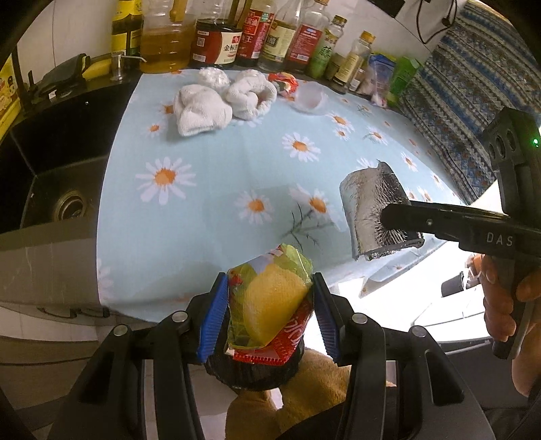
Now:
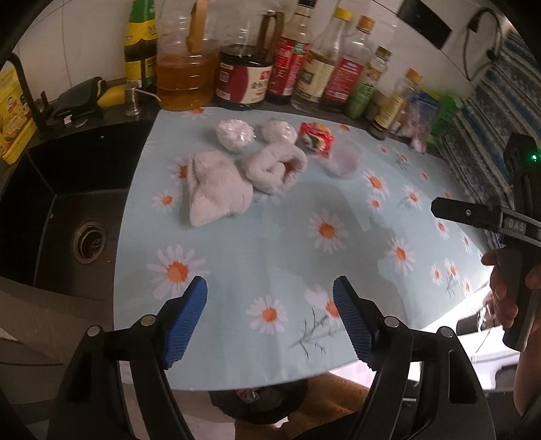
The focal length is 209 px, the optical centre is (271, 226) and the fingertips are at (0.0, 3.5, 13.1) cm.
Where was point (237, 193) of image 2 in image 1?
[220, 110]
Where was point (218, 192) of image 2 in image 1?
[203, 107]
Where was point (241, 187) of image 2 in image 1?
[222, 106]
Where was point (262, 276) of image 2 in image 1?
[245, 175]
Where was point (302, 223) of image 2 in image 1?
[277, 140]
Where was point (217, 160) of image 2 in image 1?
[201, 88]
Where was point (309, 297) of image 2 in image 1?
[292, 193]
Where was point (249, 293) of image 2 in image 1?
[235, 189]
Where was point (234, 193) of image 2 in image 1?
[217, 109]
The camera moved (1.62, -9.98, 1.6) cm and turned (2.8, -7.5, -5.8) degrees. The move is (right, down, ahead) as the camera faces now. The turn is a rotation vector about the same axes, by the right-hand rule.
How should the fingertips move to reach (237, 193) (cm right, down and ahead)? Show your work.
In image 1: (220, 110)
Lens distortion: too large to triangulate
Depth by eye ~ 21.4 cm
Right of the camera = (x - centre x) * depth / focal length = (237 - 271) * 21.4 / 209 = -3.5 cm
Down from the camera = (y - centre y) * depth / focal length = (193 - 226) * 21.4 / 209 = -3.4 cm
Offset = (right, down, depth) - fingertips = (-3.5, -3.4, 21.4) - (0.0, 3.5, 13.1) = (-3.5, -6.9, 8.3) cm
If I closed now, would that point be between the fingertips? no
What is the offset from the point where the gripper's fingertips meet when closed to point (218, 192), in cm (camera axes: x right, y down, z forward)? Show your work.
In image 1: (203, 107)
Lens distortion: too large to triangulate
Depth by eye ~ 20.3 cm
Right of the camera ~ -5.3 cm
Down from the camera ~ -3.3 cm
Offset = (right, down, depth) - fingertips = (-5.3, -3.3, 20.3) - (0.0, 3.5, 13.1) = (-5.3, -6.8, 7.2) cm
If I closed now, would that point be between the fingertips? no
